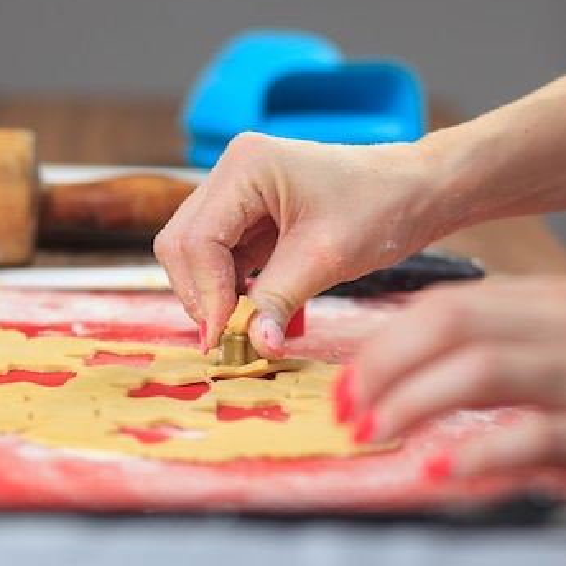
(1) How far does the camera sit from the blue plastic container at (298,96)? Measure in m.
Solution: 1.24 m
